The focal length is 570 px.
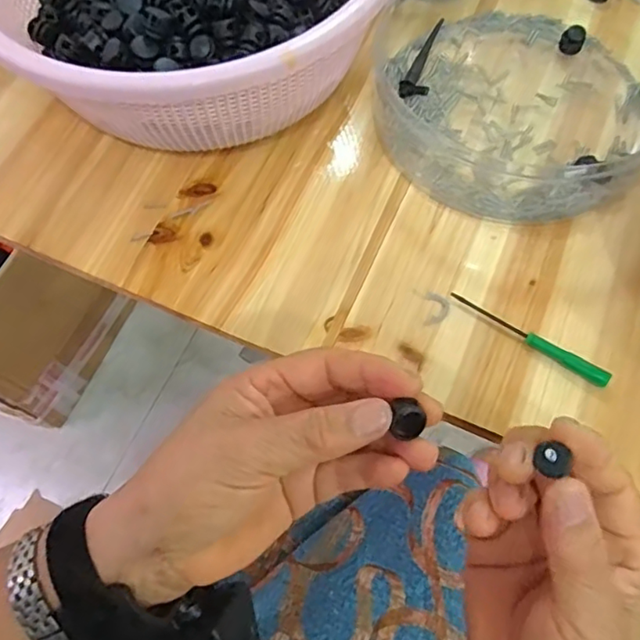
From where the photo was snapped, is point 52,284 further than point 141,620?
Yes

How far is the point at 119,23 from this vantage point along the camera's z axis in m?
0.37

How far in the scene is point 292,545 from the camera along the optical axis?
52.5cm

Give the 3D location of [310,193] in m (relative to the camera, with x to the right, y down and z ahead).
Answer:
(-0.007, -0.085, 0.387)

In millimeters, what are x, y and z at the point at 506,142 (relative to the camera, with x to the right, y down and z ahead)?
(127, -121, 390)

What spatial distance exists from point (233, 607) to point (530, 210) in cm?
28.5

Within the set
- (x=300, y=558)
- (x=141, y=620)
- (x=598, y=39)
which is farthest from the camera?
(x=300, y=558)

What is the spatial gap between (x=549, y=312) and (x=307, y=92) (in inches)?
8.01

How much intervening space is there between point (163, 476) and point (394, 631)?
12.97 inches

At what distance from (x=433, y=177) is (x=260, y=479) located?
0.806 ft

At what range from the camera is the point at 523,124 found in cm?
39.6

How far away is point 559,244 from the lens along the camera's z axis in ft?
1.19

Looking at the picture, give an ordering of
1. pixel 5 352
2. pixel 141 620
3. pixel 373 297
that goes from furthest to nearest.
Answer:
1. pixel 5 352
2. pixel 373 297
3. pixel 141 620

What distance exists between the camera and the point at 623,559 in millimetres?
232

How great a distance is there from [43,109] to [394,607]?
48.2 centimetres

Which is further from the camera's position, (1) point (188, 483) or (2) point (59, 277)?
(2) point (59, 277)

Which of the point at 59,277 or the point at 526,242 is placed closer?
the point at 526,242

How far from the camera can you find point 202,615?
274mm

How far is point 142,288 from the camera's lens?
0.36 m

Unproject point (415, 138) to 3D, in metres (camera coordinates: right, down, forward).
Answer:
(0.066, -0.125, 0.397)

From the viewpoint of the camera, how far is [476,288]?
0.35 metres

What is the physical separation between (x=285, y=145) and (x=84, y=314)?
2.355ft

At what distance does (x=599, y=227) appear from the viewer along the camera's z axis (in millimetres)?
367
